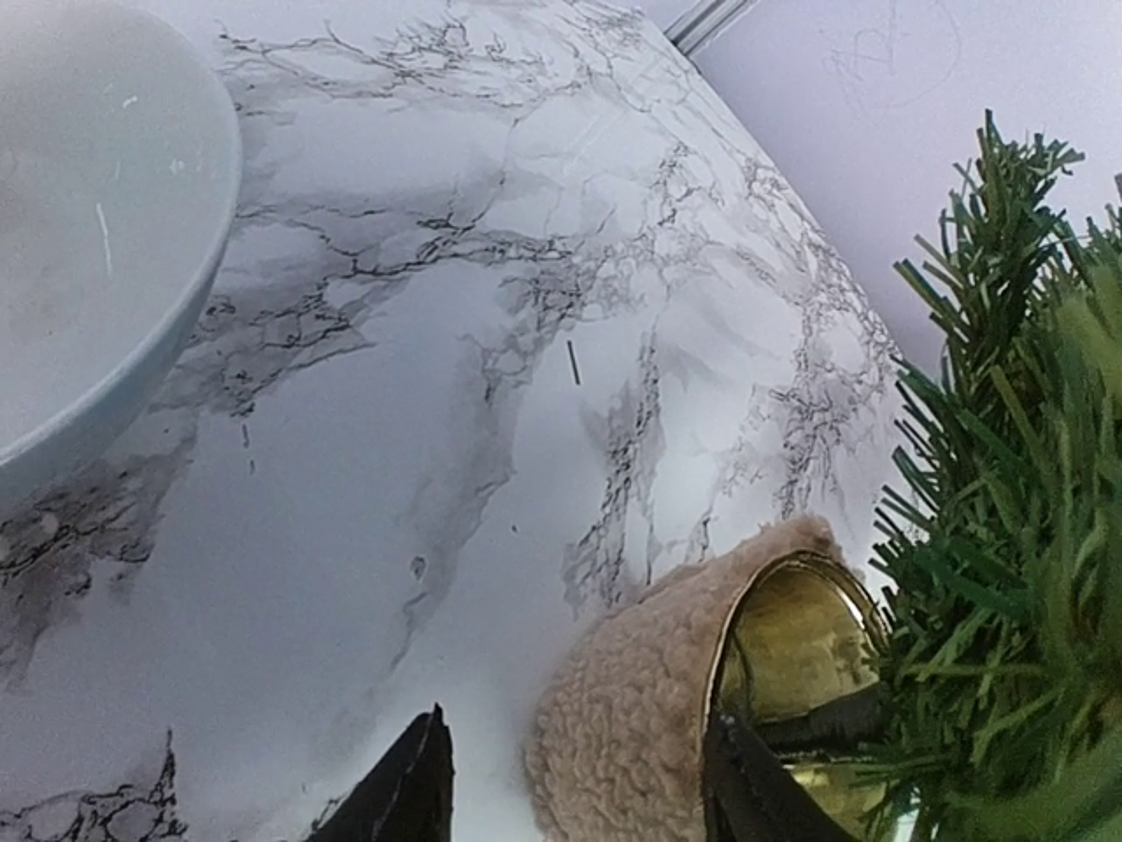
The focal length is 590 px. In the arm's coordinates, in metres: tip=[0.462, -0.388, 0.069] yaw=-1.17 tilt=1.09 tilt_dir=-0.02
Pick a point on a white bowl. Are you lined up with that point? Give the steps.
White bowl: at (118, 123)
Going straight down, the gripper lands at: (436, 735)
Gap right in the image ≈ -0.114 m
Gap up in the image ≈ 0.102 m
Image right, in the arm's axes = (cos(yaw), sin(yaw)) = (cos(-1.17), sin(-1.17)) = (0.390, -0.921)
Image up, in the arm's axes = (-sin(yaw), cos(yaw)) = (0.921, 0.390)
Move = gap right × image right + gap up × image up = -0.114 × (0.390, -0.921) + 0.102 × (0.921, 0.390) = (0.049, 0.145) m
Goal = tip + move = (0.462, -0.388) + (0.049, 0.145) = (0.511, -0.243) m
Distance to move = √(0.049² + 0.145²) = 0.153 m
Lined up (within 0.02 m)? 0.153 ≥ 0.02, so no
